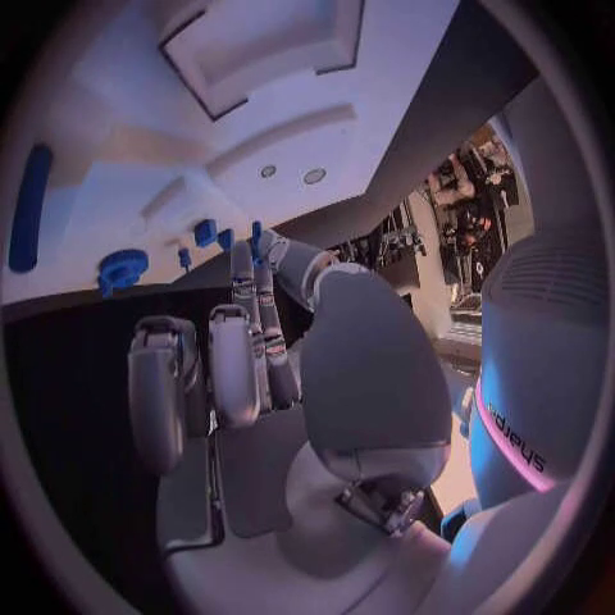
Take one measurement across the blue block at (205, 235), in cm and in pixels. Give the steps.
True span ≈ 2.1 cm
Edges: (204, 221), (207, 245)
Span in the image = √((207 - 204)² + (245 - 221)²) = 24 px
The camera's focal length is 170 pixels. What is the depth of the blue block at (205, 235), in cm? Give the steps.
Depth = focal length × true span / span in the image = 170 × 2.1 / 24 = 14.9 cm
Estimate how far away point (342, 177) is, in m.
0.176
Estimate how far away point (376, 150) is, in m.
0.141
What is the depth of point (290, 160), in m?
0.121
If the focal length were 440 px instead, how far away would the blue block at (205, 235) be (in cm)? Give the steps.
Depth = focal length × true span / span in the image = 440 × 2.1 / 24 = 38.5 cm
